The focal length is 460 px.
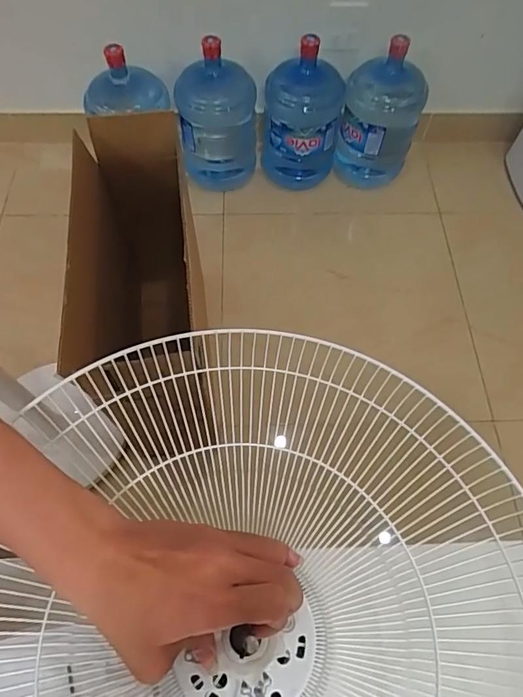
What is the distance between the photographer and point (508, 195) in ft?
5.243

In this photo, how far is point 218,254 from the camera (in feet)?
5.356

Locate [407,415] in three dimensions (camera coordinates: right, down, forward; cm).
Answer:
(12.2, 5.6, 38.4)

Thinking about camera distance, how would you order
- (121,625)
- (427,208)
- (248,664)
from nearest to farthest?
(121,625), (248,664), (427,208)

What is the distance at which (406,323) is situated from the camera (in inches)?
56.08

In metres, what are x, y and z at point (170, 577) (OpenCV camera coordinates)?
(-0.056, 0.140, 0.280)

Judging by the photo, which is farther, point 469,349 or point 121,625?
point 469,349

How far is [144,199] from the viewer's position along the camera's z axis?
1.265 m

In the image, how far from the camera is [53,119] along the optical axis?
166.9 centimetres

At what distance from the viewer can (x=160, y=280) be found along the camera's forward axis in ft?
5.080

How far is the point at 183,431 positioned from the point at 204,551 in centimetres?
13.2

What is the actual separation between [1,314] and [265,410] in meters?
1.731

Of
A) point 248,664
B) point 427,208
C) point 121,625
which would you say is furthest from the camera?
point 427,208

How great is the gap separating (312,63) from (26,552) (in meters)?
1.428

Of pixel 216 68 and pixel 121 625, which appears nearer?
pixel 121 625

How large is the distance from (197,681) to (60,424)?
0.688 ft

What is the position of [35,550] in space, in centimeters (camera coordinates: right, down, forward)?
(-13.8, 12.3, 28.0)

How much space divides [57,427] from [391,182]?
1.561m

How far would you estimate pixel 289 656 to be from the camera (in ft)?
1.055

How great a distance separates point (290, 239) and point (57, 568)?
1.427 m

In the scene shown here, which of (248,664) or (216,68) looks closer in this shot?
(248,664)

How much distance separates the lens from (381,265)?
150.8 cm

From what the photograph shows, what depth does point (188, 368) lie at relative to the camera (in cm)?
39.6
